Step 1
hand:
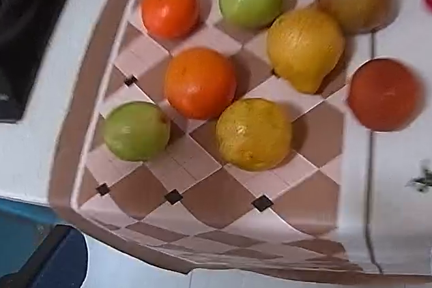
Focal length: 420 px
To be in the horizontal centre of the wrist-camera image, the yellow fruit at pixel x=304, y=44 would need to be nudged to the left.
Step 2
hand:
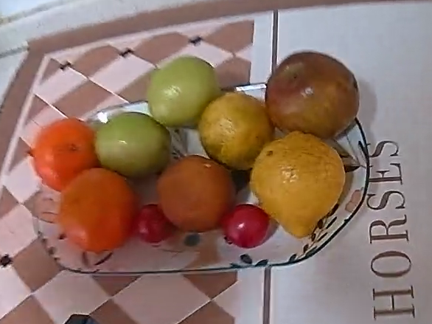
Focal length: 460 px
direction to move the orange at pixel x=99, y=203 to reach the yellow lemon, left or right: right
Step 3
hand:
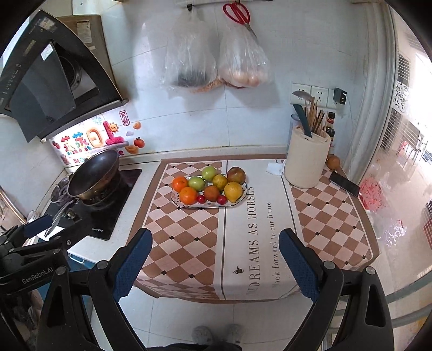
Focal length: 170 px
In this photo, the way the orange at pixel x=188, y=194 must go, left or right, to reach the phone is right.
